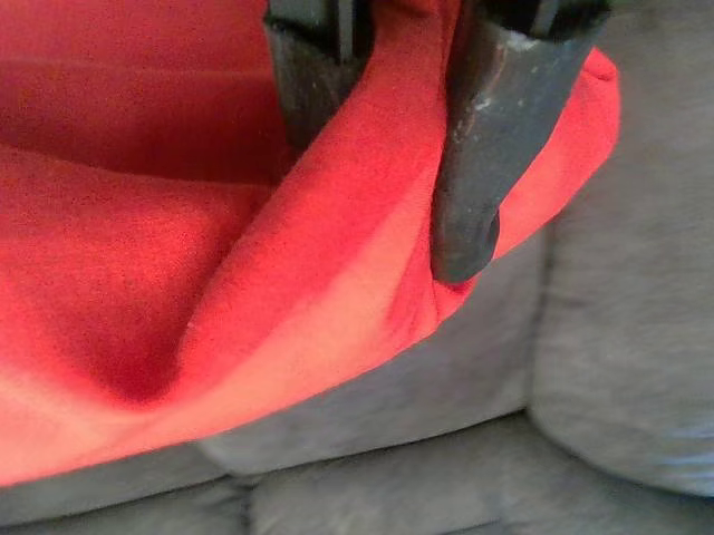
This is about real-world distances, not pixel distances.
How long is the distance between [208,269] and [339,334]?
23 mm

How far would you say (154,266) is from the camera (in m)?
0.065

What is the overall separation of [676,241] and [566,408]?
0.310 meters

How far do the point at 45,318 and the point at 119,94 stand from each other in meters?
0.052

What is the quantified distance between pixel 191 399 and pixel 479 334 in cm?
48.5

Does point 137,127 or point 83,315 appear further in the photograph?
point 137,127

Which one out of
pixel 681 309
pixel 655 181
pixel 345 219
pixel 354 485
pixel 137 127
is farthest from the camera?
pixel 354 485

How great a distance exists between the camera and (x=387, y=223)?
57 mm

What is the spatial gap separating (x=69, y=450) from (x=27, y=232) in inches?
1.29

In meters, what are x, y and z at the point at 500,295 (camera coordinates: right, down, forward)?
(0.154, 0.027, 0.478)

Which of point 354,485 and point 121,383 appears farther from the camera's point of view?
point 354,485

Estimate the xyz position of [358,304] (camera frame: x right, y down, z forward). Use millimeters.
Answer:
(0, 5, 60)

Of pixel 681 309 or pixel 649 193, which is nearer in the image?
pixel 649 193

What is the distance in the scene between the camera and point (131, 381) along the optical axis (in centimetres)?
6.1

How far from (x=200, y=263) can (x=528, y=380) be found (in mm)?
621

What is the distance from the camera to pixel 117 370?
0.201 feet

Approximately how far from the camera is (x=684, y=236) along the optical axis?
34.7cm

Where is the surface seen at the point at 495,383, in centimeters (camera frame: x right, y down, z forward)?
(18.8, 15.5, 60.1)

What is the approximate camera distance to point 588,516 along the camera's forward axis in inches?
20.59

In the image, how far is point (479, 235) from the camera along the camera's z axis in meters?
0.071

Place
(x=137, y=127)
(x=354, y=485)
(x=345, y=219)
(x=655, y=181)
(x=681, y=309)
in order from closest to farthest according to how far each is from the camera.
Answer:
(x=345, y=219), (x=137, y=127), (x=655, y=181), (x=681, y=309), (x=354, y=485)

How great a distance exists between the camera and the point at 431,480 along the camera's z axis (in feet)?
1.929

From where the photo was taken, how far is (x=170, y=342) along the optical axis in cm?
6.3
